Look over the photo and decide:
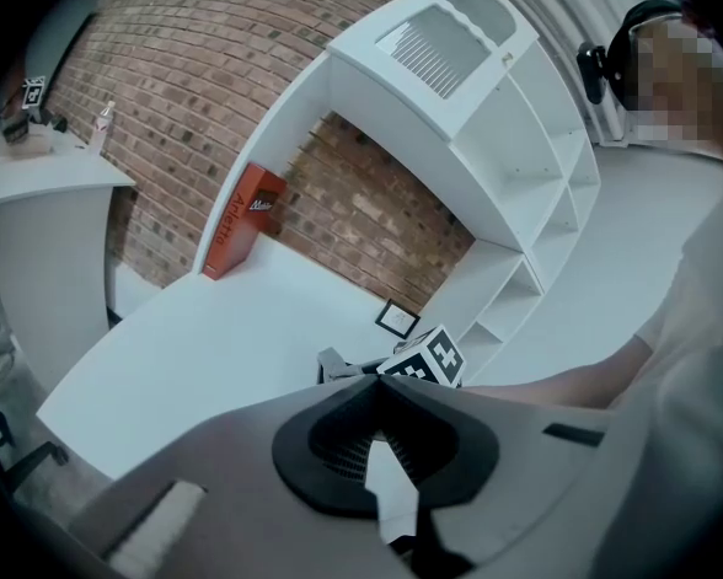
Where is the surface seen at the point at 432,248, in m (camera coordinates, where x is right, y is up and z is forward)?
(0.293, 0.169, 0.730)

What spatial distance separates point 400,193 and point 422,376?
62.3cm

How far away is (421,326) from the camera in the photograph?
2.346 feet

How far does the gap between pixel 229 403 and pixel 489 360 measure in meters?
0.845

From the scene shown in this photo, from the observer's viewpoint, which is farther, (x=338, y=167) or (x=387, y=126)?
(x=338, y=167)

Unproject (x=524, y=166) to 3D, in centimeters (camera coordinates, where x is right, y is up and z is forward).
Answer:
(59.7, 45.9, 46.4)

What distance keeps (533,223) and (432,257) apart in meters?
0.403

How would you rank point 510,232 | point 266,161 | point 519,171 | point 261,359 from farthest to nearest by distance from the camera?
point 519,171 → point 510,232 → point 266,161 → point 261,359

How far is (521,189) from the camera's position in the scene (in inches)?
19.77

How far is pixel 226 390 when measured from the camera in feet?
0.669

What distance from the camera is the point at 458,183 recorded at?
0.405 meters

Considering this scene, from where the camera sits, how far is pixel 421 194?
24.74 inches

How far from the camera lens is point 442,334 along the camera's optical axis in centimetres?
21.6

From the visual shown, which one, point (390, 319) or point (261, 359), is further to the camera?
point (390, 319)

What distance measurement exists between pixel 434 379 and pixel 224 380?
0.268 m

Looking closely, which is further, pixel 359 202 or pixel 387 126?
pixel 359 202

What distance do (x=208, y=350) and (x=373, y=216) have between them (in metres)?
0.603

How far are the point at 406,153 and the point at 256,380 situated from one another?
2.003ft

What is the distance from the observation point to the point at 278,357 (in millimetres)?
309

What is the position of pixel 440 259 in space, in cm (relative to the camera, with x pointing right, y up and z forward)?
(34.3, 12.8, 75.8)

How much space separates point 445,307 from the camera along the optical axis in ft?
2.131

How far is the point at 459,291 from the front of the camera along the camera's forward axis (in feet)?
2.049

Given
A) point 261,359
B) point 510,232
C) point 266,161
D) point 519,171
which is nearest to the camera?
point 261,359
